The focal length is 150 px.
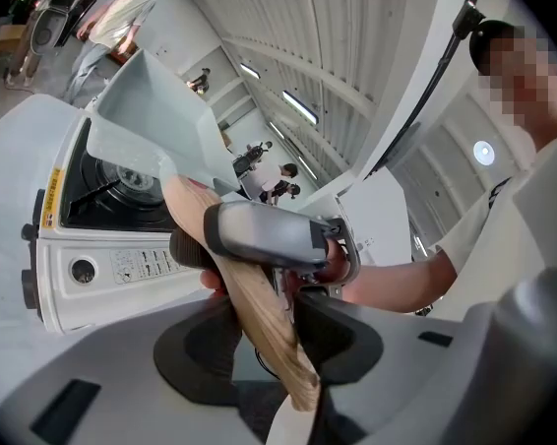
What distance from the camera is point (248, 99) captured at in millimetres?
4523

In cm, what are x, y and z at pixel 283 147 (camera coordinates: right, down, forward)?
(23.3, -286.6, 530.6)

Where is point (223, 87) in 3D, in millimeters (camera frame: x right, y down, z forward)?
(-1798, -4714, 3868)

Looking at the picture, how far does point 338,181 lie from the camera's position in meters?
2.932

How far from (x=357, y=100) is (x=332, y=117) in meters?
1.139

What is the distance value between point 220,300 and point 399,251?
4487 millimetres

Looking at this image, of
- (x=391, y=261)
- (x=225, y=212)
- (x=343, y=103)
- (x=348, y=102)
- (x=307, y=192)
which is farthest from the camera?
(x=307, y=192)

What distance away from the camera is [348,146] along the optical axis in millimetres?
2760

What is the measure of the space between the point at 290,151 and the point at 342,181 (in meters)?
3.073

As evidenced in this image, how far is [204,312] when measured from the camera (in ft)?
0.214

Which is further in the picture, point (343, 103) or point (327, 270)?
point (343, 103)

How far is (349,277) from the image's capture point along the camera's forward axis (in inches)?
4.95

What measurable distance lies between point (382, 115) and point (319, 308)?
1994 mm

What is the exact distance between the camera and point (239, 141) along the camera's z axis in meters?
5.054

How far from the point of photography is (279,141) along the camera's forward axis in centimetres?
529.0

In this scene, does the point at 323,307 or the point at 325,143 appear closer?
the point at 323,307

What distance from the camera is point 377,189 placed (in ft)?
11.632

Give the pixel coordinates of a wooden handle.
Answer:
[249,288]
